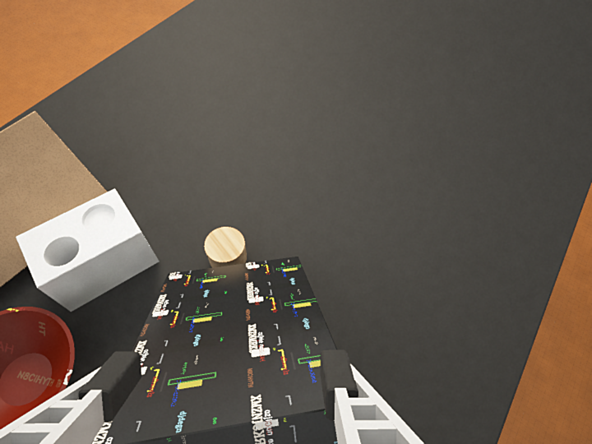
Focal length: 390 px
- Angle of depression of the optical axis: 59°
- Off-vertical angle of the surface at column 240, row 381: 46°
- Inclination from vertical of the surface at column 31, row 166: 38°
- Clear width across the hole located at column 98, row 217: 0.024 metres
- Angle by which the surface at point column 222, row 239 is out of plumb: 90°
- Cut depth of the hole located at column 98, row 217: 0.004 metres
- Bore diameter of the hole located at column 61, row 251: 0.024 metres
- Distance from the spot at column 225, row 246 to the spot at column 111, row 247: 0.081 metres
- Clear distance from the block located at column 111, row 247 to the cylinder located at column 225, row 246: 0.041 metres
